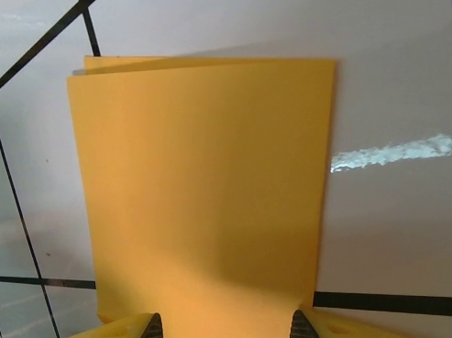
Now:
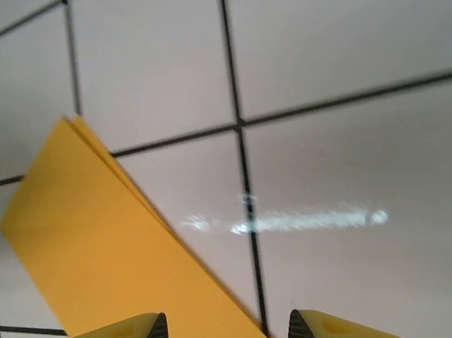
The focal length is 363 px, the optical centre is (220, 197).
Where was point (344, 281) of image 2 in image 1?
out of view
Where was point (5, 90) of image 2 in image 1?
[34, 157]
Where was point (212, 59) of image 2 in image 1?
[432, 136]
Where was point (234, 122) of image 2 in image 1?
out of view
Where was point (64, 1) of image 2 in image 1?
[82, 9]
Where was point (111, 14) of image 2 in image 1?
[165, 28]
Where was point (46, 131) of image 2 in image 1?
[97, 227]
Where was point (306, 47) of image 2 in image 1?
out of view
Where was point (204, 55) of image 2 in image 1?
[408, 123]
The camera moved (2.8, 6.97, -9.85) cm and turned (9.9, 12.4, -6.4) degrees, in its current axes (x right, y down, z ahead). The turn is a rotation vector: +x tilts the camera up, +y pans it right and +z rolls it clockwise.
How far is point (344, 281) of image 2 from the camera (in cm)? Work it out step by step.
Match in image 1: out of view, so can't triangulate
Estimated depth ≈ 14.7 cm
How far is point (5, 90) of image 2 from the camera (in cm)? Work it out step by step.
Match in image 1: (34, 157)
Lens distortion: small
With the camera's turn undone = (34, 157) rotated by (-9.9, -12.4, 6.4) degrees = (-74, 191)
Disparity in y = 191 - 90 = 101 px
Pixels from centre = 191 - 197 = -6 px
Depth = (focal length · move down - pixels from centre · move ahead) / disparity = (363 · 6.97 - (-6) · (-9.85)) / 101 = (2530.11 - 59.1) / 101 = 2471.01 / 101 = 24.5 cm
